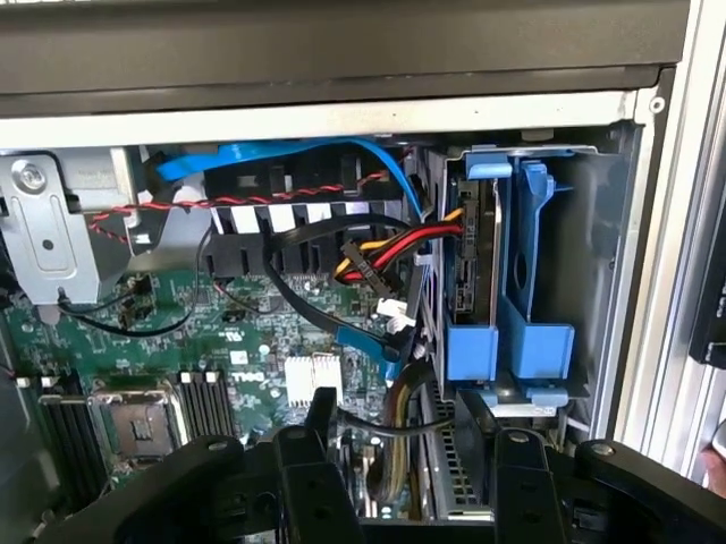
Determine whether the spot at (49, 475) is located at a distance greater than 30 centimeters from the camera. yes
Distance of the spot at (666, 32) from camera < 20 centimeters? yes
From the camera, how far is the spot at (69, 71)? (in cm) 15 centimeters
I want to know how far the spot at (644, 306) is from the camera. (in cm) 36 centimeters
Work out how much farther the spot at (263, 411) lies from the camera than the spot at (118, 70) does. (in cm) 23 centimeters
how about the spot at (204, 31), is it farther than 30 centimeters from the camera no
